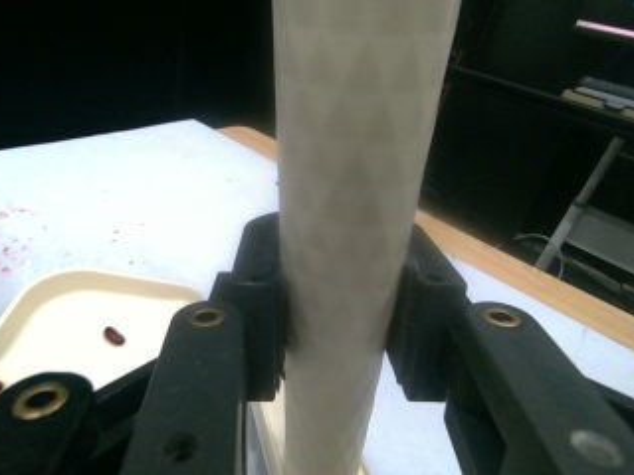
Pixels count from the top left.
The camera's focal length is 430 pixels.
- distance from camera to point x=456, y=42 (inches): 70.2
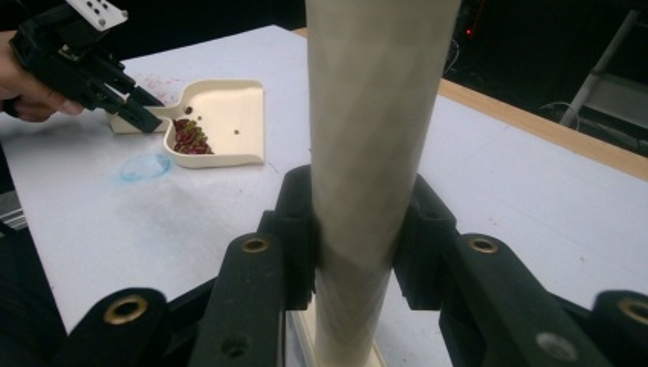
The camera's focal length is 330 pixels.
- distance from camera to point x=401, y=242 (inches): 3.4
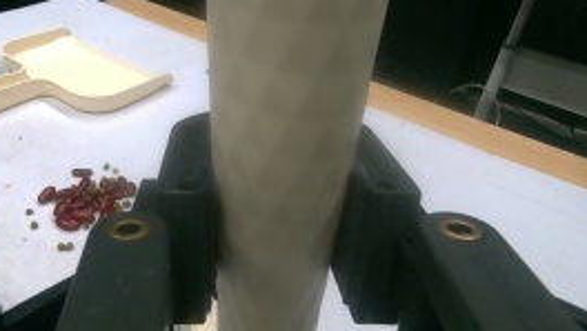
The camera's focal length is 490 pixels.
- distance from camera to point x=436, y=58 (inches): 71.6
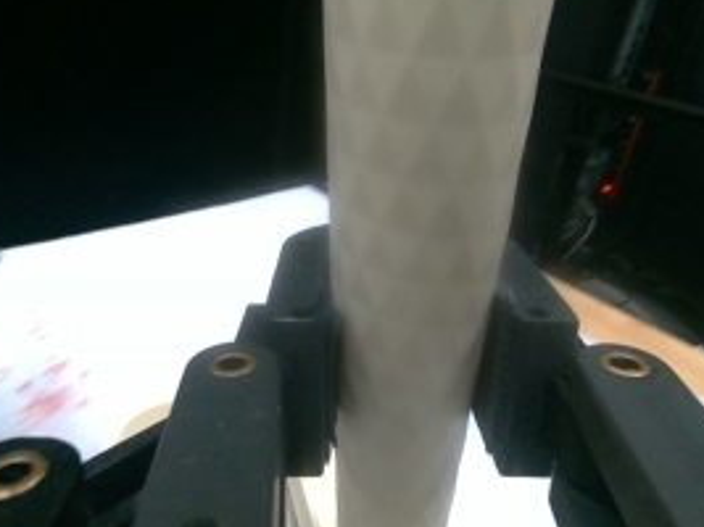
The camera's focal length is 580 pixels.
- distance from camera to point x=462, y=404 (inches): 3.5
